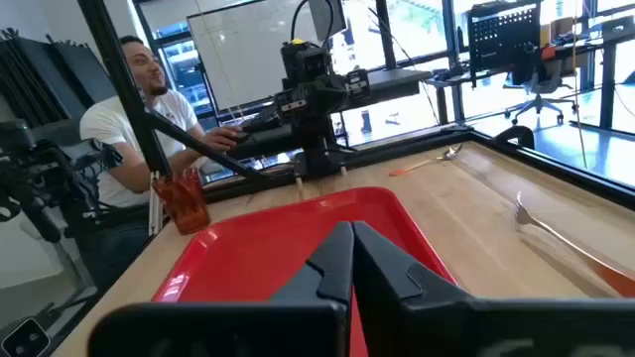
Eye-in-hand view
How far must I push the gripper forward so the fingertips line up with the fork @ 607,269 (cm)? 16 centimetres
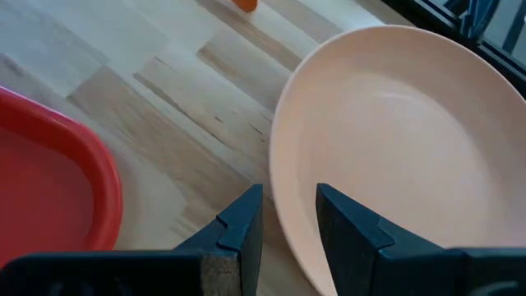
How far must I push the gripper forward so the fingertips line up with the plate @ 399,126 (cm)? 14 centimetres
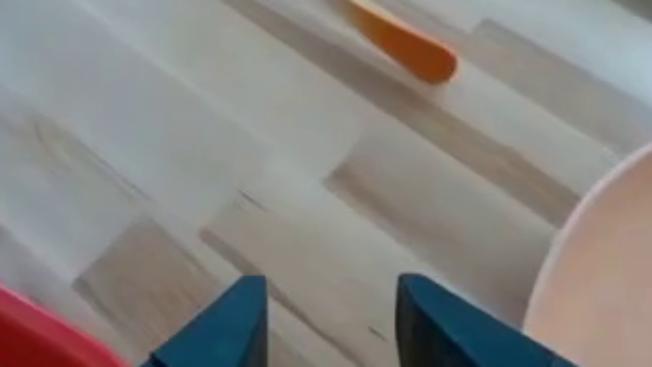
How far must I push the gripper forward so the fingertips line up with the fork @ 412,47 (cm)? 18 centimetres
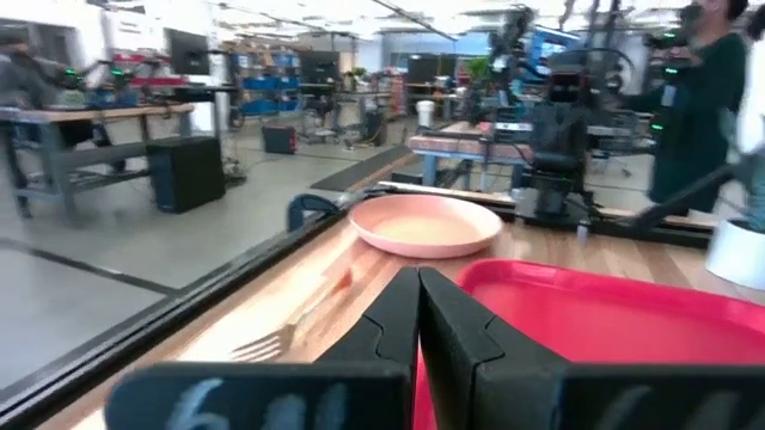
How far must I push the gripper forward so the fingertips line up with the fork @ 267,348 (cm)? 21 centimetres
